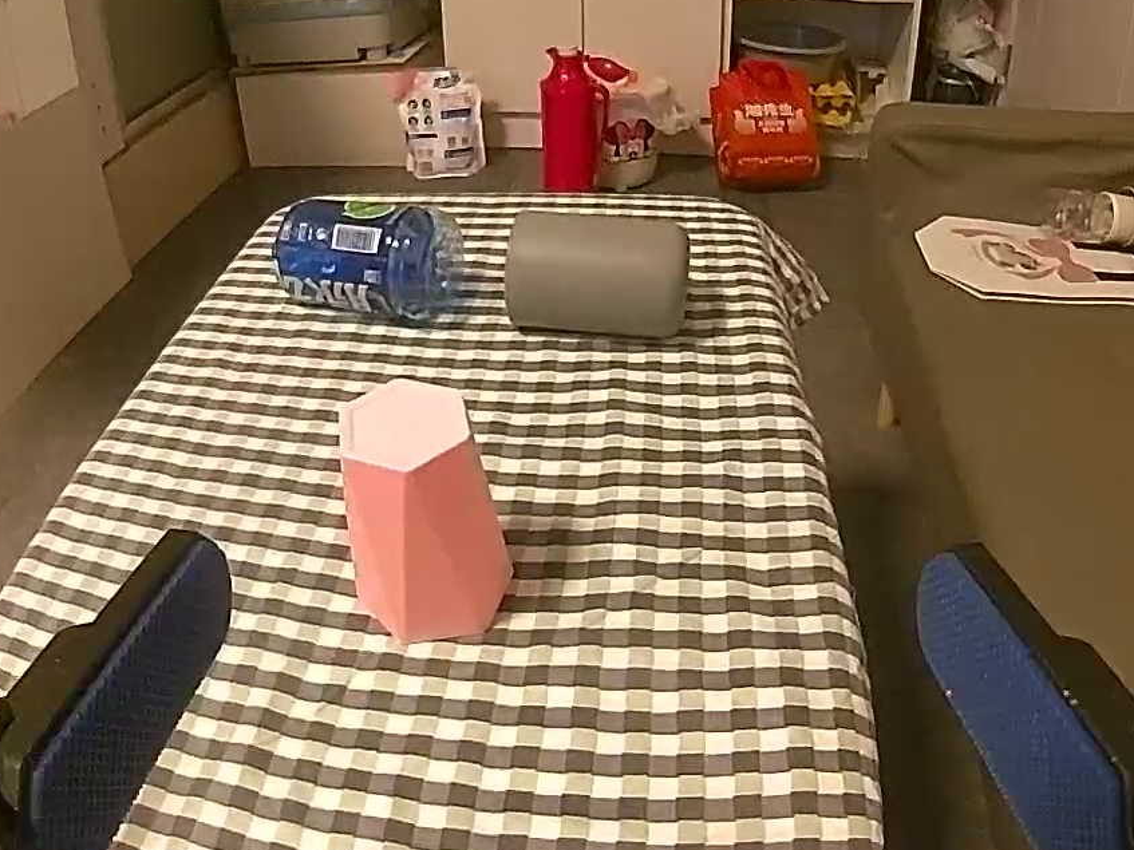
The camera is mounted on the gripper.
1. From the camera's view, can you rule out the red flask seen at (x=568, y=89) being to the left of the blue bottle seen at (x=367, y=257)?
Yes.
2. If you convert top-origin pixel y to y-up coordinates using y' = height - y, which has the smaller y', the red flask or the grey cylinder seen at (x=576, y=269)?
The grey cylinder.
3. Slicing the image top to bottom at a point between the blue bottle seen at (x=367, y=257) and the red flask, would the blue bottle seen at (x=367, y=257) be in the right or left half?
Left.
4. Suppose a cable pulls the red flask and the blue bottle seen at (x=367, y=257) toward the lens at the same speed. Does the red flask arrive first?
No.
